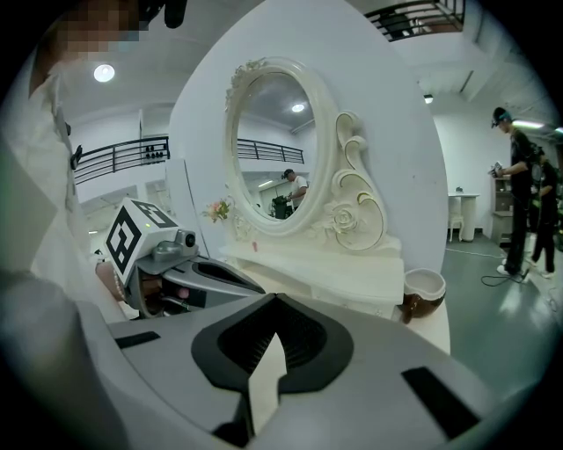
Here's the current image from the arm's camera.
The spot at <233, 254> is at a depth of 54.6 cm.
From the viewpoint of this photo, the spot at <223, 154> is 58.7 cm away.
The spot at <367, 180> lies at roughly 23.8 cm from the camera.
